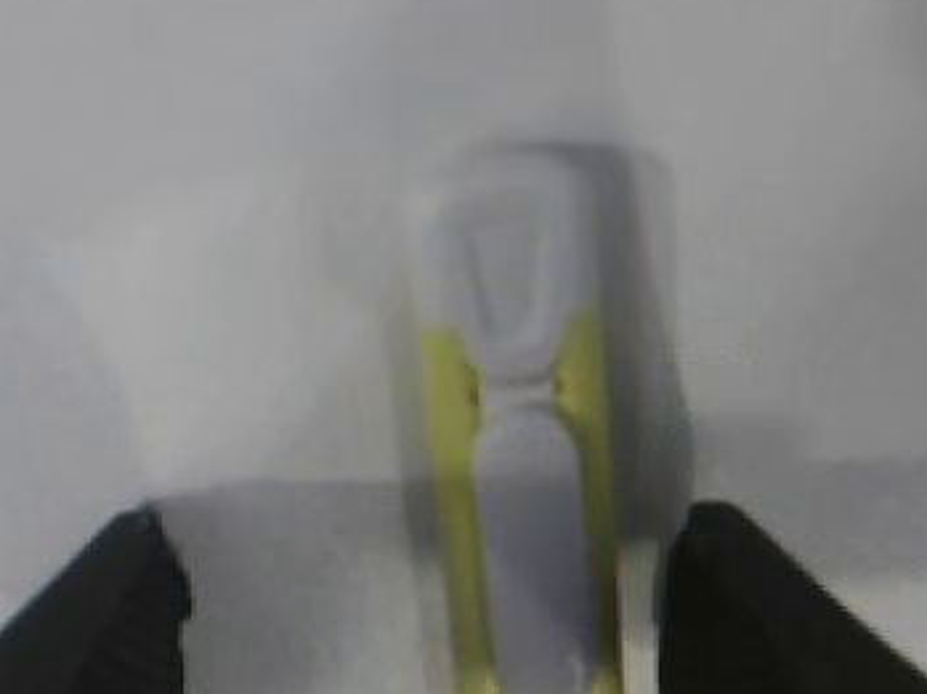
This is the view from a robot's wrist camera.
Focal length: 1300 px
The ruler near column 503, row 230 sits 1.4 inches from the gripper's fingertips.
